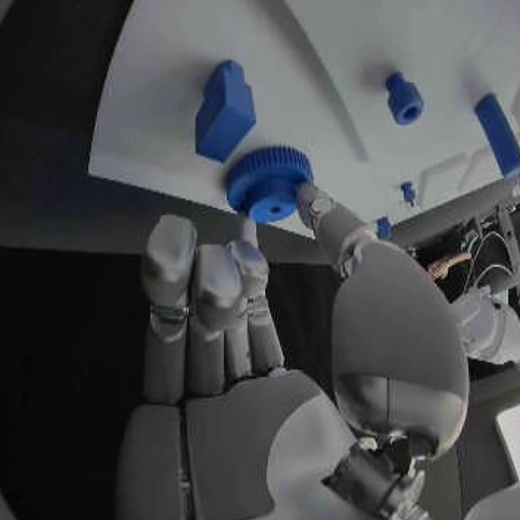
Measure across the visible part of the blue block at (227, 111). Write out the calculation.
Real size ~ 3.0 cm
Endpoints: (214, 159), (240, 67)
Apparent size = sqrt((240 - 214)**2 + (159 - 67)**2) = 96 px
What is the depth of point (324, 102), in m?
0.086
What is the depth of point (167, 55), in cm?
4.9
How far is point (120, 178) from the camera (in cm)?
9.1
